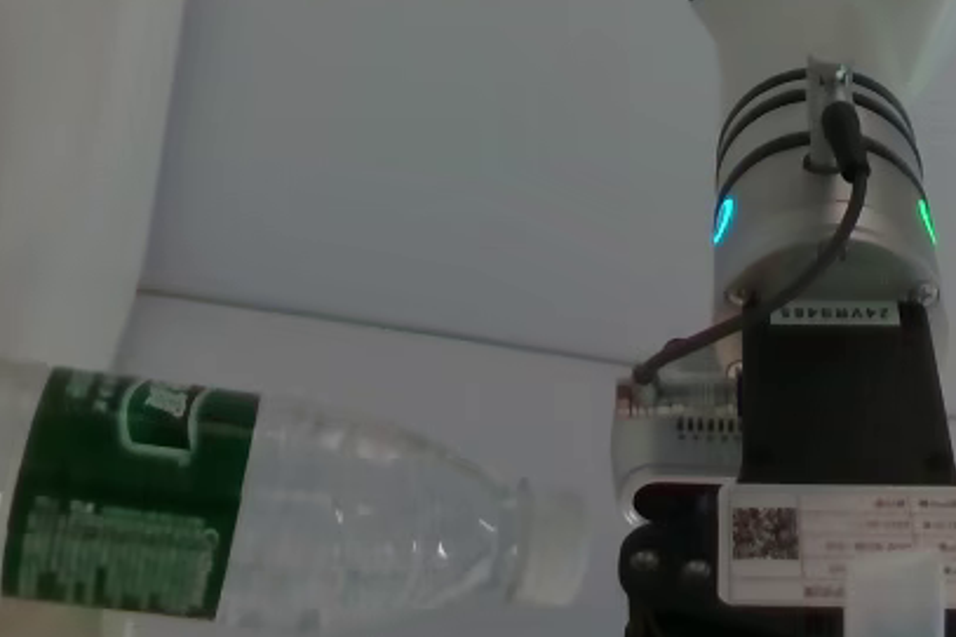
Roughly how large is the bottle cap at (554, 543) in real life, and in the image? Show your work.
Physical span ≈ 3.1 cm
Endpoints: (546, 606), (562, 492)
Span in the image = √((562 − 546)² + (606 − 492)²) = 115 px
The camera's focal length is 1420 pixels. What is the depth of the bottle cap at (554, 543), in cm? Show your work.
Depth = focal length × physical span / span in the image = 1420 × 3.1 / 115 = 38.3 cm
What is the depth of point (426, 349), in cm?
92.8
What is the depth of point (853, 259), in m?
0.395
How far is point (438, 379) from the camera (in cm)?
90.5
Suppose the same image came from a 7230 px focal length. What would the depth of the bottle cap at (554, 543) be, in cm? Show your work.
Depth = focal length × physical span / span in the image = 7230 × 3.1 / 115 = 194.9 cm
